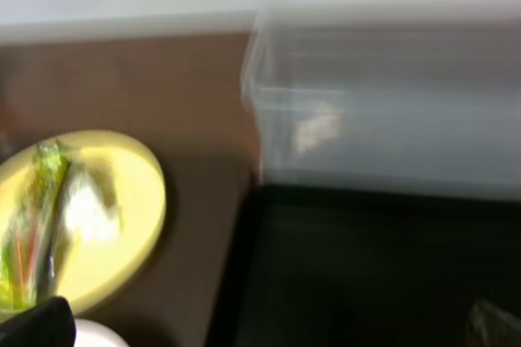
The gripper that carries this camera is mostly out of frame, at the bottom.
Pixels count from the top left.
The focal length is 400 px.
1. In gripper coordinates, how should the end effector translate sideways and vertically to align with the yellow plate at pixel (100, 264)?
13.6 cm left and 12.1 cm down
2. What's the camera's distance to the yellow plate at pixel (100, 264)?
Roughly 32.6 cm
